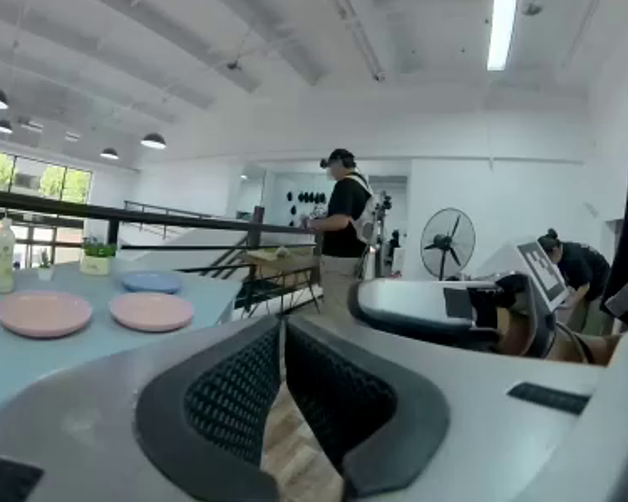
Operator: Find the depth of the spot at pixel column 91, row 51. Answer in m. Roughly is fine. Just the number.
Robot: 2.3
Operator: Need depth of the spot at pixel column 330, row 0 from the camera. Answer in m. Roughly is fine. Just the number.
Robot: 1.8
Operator: For this image, is the spot at pixel column 424, row 293 less than 0.3 m away from the camera?
Robot: yes
Operator: Pick the nearer of the spot at pixel column 265, row 15 and the spot at pixel column 166, row 156.
Robot: spot at pixel column 265, row 15
